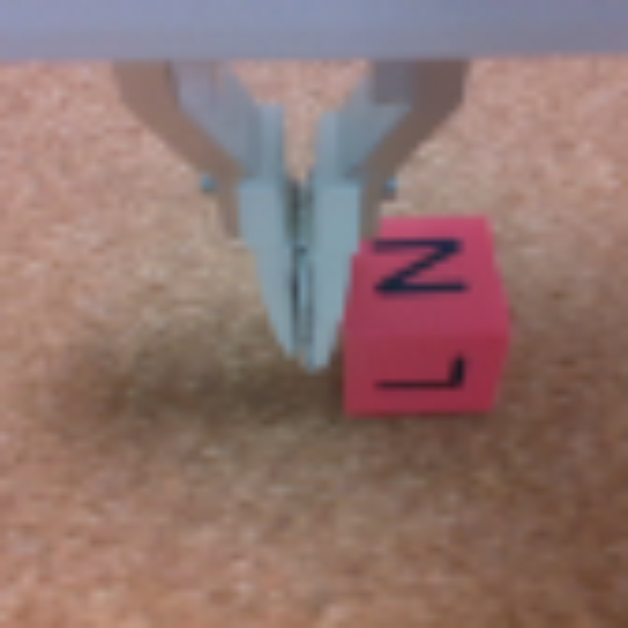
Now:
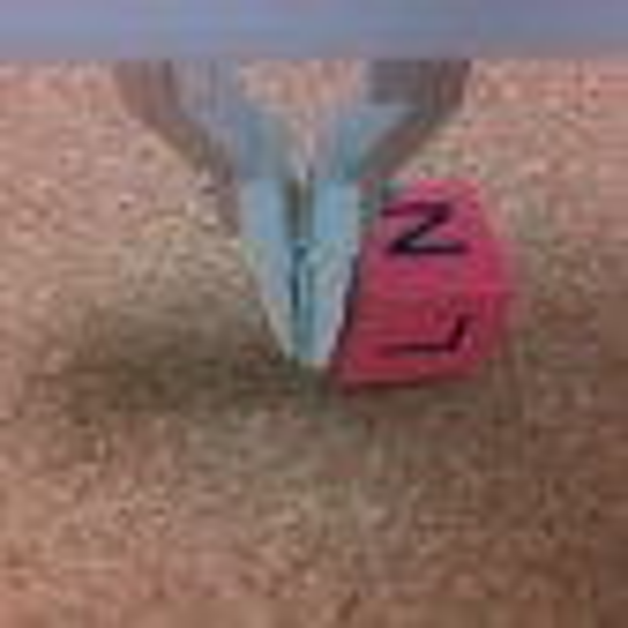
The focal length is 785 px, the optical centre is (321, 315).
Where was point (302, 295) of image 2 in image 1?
moved
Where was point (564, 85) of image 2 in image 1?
out of view
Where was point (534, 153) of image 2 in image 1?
out of view
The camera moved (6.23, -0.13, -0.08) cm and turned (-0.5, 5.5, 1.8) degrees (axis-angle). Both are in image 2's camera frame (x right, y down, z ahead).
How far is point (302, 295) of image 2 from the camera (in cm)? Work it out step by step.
Match in image 1: it moved, so can't triangulate
Estimated depth ≈ 16.9 cm
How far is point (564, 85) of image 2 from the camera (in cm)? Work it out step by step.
Match in image 1: out of view, so can't triangulate
Estimated depth ≈ 26.1 cm
